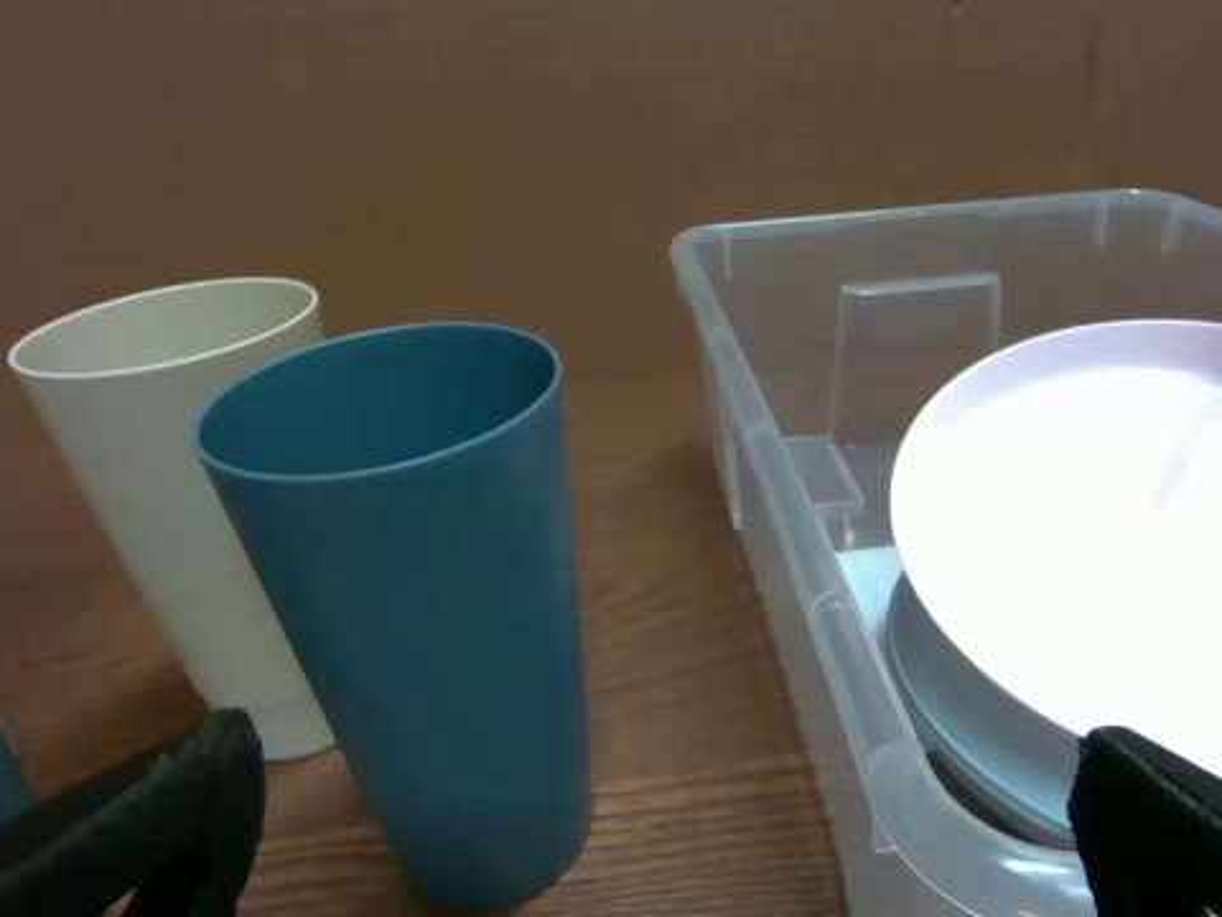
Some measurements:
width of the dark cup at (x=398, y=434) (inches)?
2.9 in
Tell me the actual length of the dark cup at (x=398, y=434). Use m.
0.175 m
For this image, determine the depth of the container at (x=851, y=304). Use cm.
45.9 cm
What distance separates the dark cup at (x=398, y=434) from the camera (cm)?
25.5 cm
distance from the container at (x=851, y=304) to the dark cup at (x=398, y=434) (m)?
0.285 m
